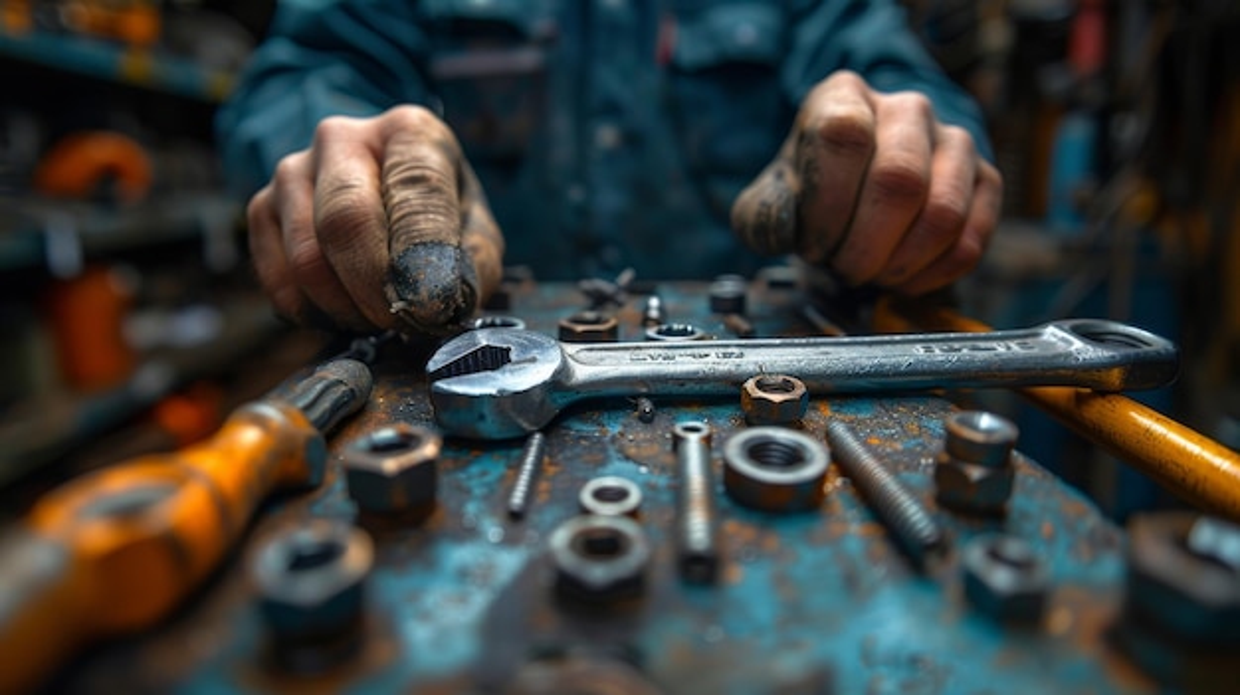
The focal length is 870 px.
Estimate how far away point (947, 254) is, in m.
0.40
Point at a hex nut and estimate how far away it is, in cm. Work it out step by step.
Position in the image: (313, 593)
Opposite edges: (302, 670), (325, 519)
Apparent size = sqrt((325 - 302)**2 + (670 - 519)**2) = 153 px
Physical size ~ 3.3 cm
Distance = focal length * physical size / apparent size = 870 * 3.3 / 153 = 18.8 cm
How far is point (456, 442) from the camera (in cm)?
27.7
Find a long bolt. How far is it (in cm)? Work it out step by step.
Position in the image: (696, 505)
Opposite edges: (692, 422), (700, 583)
Apparent size = sqrt((700 - 692)**2 + (583 - 422)**2) = 161 px
Physical size ~ 4.1 cm
Distance = focal length * physical size / apparent size = 870 * 4.1 / 161 = 22.2 cm
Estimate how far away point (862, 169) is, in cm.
37.8
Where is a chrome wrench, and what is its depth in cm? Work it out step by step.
Position in the image: (718, 367)
Opposite edges: (432, 385), (1175, 349)
Apparent size = sqrt((1175 - 432)**2 + (385 - 349)**2) = 744 px
Physical size ~ 25.7 cm
Distance = focal length * physical size / apparent size = 870 * 25.7 / 744 = 30.1 cm
